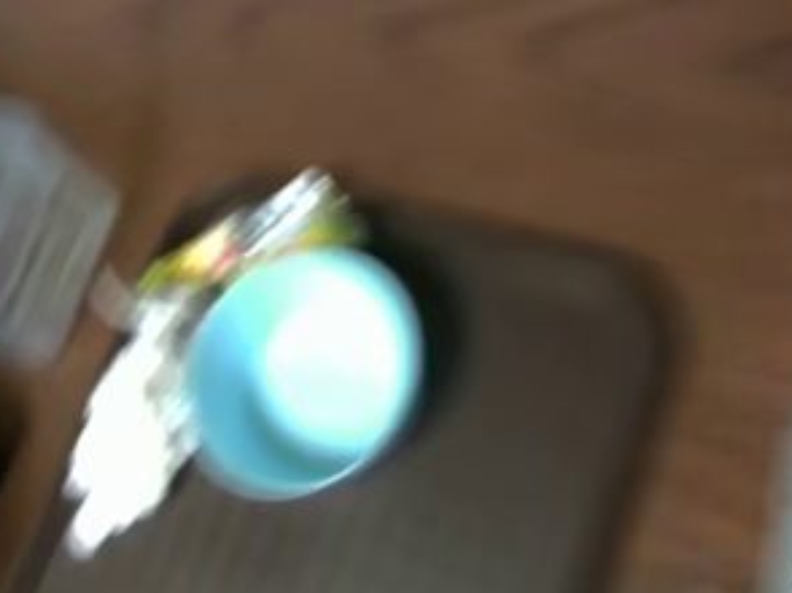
Can the hand, opened 20 cm, get around the bowl?
[A] Yes [B] No
A
Compute the depth of the bowl in camera coordinates.
[A] 47 cm [B] 71 cm
A
